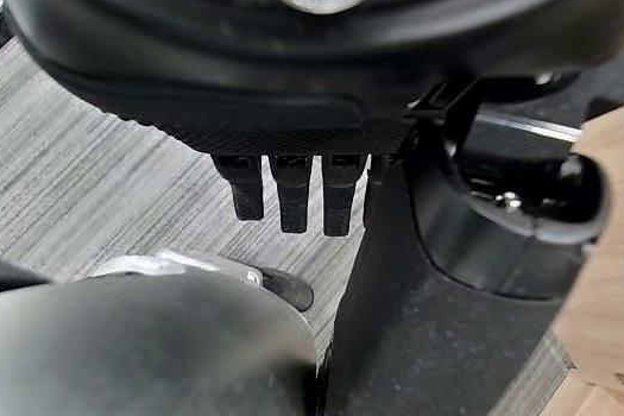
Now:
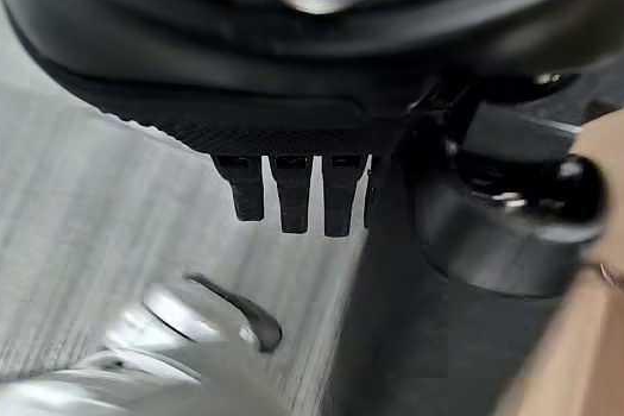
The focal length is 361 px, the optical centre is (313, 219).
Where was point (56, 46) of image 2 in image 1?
on the gripper
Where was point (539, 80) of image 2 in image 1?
on the gripper
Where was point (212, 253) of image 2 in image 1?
[298, 246]
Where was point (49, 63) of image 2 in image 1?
on the gripper
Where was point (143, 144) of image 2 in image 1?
hidden
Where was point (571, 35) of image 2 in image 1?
on the gripper
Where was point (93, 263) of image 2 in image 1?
[207, 214]
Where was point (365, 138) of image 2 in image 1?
on the gripper
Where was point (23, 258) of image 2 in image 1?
[160, 189]
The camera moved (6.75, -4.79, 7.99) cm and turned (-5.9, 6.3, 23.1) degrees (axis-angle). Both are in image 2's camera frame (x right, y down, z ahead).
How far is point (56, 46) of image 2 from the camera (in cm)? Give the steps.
In image 1: it moves with the camera, so can't triangulate
Estimated depth ≈ 5.3 cm
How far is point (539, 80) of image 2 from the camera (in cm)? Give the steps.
In image 1: it moves with the camera, so can't triangulate
Estimated depth ≈ 5.3 cm
